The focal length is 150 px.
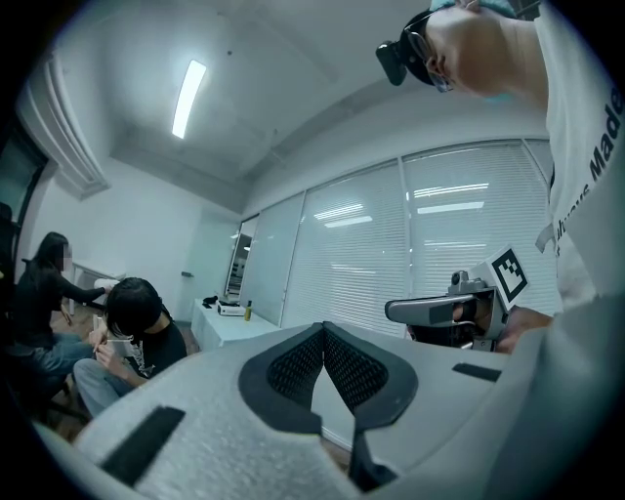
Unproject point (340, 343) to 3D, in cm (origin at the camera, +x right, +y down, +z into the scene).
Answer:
(1.4, 5.8, 8.3)

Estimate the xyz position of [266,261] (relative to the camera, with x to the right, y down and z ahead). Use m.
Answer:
(-0.646, 0.135, 1.805)

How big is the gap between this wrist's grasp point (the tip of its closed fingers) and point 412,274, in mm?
879

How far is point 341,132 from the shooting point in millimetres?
1593

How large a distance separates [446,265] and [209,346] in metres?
1.710

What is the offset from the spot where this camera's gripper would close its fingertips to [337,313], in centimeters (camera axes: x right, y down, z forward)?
(13.8, 40.9, 91.2)

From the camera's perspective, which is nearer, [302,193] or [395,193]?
[395,193]

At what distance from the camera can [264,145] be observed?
81.44 inches

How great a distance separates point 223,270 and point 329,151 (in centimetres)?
274.3

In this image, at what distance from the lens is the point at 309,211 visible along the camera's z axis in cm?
154.2

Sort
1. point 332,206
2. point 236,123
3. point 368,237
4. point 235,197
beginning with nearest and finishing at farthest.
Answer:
1. point 368,237
2. point 332,206
3. point 236,123
4. point 235,197

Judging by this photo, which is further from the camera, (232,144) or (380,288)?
(232,144)

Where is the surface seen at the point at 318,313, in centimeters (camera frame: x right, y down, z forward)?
(1.2, 50.4, 111.8)

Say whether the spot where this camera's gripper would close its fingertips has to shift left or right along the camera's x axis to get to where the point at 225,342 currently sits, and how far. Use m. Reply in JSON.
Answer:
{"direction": "left", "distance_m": 0.615}

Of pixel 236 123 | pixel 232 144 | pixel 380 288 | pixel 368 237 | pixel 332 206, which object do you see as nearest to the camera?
pixel 380 288

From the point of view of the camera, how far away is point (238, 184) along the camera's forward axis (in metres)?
2.907

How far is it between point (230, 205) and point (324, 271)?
2.699 meters

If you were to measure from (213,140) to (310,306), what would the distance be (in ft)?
10.311

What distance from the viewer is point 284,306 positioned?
1.378m

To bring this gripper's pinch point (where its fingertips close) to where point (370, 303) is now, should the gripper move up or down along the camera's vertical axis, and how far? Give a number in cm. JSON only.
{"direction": "down", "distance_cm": 28.8}

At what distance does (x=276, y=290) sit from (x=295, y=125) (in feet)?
7.241

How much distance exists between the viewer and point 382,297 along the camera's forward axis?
0.864 metres

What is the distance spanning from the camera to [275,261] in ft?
5.456

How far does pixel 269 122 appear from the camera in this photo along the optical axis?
1.748m

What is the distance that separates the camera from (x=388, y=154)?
3.578 feet

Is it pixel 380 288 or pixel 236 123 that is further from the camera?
pixel 236 123

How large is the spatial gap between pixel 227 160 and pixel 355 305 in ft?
11.369
